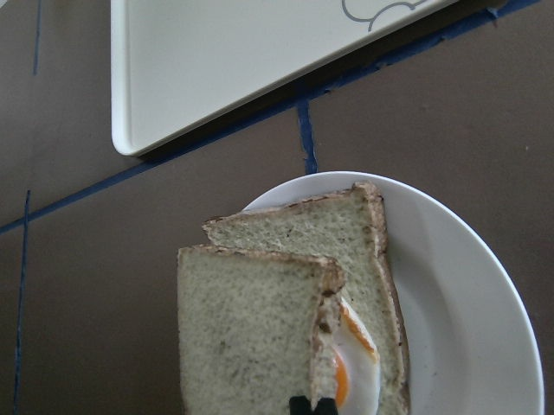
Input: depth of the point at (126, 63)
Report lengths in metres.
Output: 0.429 m
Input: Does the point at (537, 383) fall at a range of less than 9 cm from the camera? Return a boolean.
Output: false
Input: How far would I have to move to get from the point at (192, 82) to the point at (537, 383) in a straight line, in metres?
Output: 0.330 m
